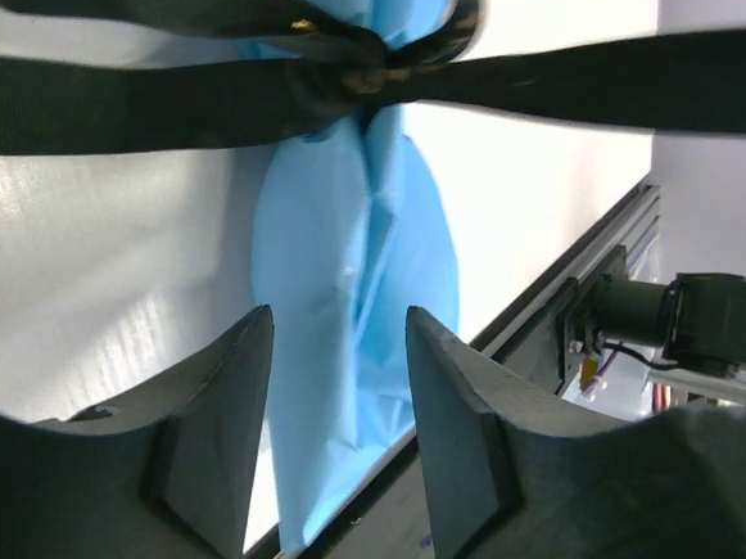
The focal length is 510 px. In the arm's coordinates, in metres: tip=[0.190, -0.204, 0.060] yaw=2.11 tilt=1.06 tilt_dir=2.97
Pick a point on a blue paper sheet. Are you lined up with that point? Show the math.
Blue paper sheet: pixel (353, 249)
Going straight down, the gripper lands at: (322, 313)
Error right in the picture ≈ 0.008 m
Error up in the picture ≈ 0.020 m
Picture right, in the arm's axes = (cos(yaw), sin(yaw)) = (cos(2.11), sin(2.11)) = (-0.513, 0.858)
Picture up, in the arm's axes = (-sin(yaw), cos(yaw)) = (-0.858, -0.513)
Move = error right · picture right + error up · picture up = 0.008 · (-0.513, 0.858) + 0.020 · (-0.858, -0.513) = (-0.021, -0.003) m
Target = tip + move = (0.190, -0.204) + (-0.021, -0.003) = (0.169, -0.207) m
Distance to move = √((-0.021)² + (-0.003)²) = 0.021 m
Lined up (within 0.02 m)? 0.021 ≥ 0.02, so no
